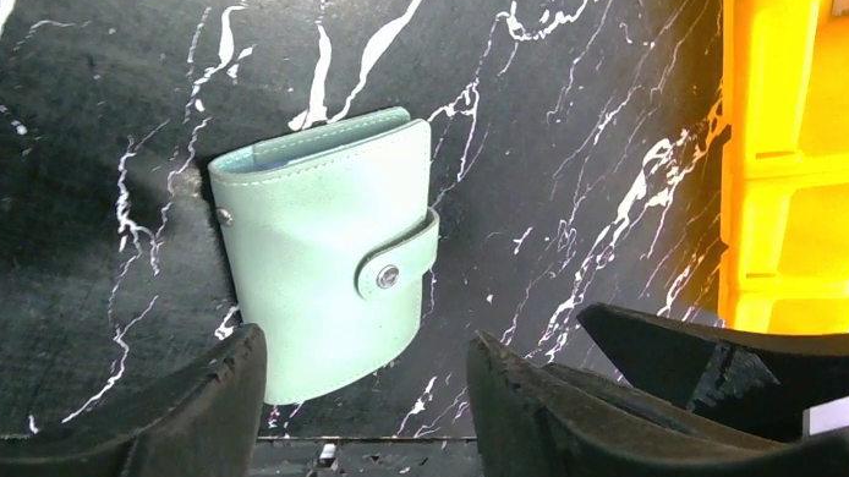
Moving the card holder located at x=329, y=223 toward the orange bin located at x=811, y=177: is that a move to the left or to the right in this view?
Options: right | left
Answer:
right
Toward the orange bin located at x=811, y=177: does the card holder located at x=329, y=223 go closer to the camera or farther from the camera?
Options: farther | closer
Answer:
farther
